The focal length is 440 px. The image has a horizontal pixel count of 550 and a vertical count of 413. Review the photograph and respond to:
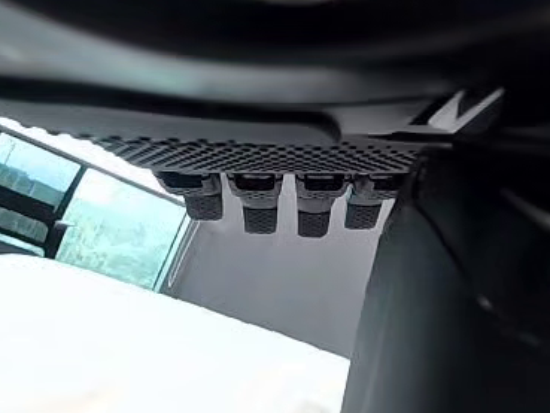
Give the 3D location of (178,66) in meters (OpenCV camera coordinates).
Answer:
(-0.011, -0.016, 0.054)

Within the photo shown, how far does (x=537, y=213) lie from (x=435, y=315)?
0.02 metres

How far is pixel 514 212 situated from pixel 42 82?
0.06 meters

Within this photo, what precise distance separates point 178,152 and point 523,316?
0.06 metres

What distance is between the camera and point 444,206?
2.17 inches

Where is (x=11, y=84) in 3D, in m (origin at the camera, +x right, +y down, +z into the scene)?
(-0.032, -0.015, 0.057)

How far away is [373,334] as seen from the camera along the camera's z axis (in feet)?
0.21

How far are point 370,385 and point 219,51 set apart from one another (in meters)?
0.05

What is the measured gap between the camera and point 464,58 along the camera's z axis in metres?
0.05

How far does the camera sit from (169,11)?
5.0 centimetres

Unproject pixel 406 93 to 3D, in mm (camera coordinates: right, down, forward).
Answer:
(16, -13, 55)

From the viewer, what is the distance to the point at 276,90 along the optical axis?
5.6 cm

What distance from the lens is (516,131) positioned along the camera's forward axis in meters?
0.05

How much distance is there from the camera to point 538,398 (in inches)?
1.75

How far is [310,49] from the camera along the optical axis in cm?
5.1

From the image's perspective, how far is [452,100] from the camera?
0.179 feet
